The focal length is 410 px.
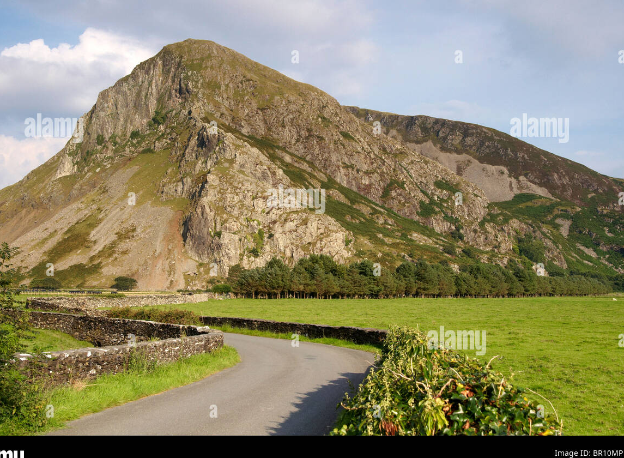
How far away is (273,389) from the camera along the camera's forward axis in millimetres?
14460

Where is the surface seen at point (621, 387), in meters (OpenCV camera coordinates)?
(11.00, 5.65, 14.94)

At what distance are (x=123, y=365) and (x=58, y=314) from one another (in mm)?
23848

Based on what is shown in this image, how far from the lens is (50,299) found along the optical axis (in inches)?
2023

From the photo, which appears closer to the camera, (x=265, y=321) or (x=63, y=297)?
(x=265, y=321)

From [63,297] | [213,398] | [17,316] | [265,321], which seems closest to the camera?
[17,316]

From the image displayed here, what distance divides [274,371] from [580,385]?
1183cm

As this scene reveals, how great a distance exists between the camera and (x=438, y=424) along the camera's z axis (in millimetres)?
5008

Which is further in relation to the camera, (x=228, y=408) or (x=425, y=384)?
(x=228, y=408)

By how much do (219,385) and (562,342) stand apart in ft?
74.5

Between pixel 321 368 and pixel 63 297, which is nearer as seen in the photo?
pixel 321 368

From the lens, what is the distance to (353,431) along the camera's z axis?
570cm

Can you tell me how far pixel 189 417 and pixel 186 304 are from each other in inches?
2758

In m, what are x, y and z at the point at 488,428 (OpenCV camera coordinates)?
(2.04, 2.32, 4.82)

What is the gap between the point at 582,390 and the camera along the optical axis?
1471 cm

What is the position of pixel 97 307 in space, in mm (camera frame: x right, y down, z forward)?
(-28991, 10628, 53601)

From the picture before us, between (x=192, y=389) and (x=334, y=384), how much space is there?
5291 mm

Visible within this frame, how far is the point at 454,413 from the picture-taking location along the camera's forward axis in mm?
5162

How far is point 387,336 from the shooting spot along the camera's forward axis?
51.6ft

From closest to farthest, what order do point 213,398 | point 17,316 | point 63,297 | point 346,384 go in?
point 17,316 < point 213,398 < point 346,384 < point 63,297

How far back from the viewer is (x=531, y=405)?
525 centimetres

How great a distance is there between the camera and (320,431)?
9.62 meters
